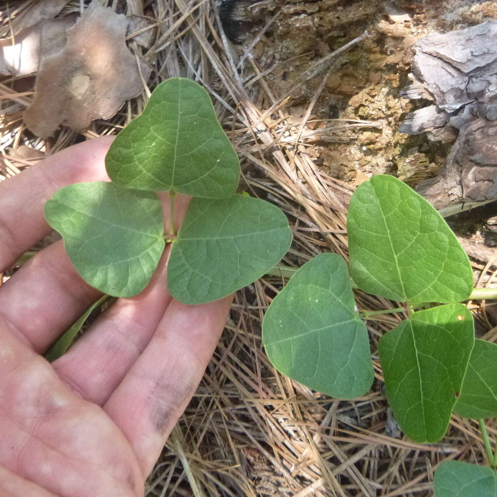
From the viewpoint of this photo, the green plant stem at 487,447 is 18 centimeters away.
From the viewpoint of this photo, the bark fragment at 85,74 is 23 centimeters away.
From the viewpoint of this photo, the point at 146,158 is 19 centimeters away.
From the viewpoint of this photo, the green leaf at 320,331 is 18 centimeters away.
From the viewpoint of this photo, the point at 318,304 is 19 centimeters away.
